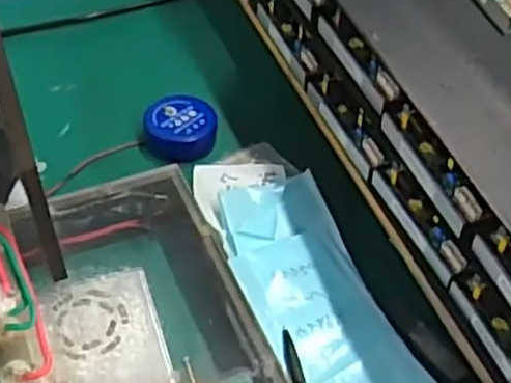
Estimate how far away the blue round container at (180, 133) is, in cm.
69.5
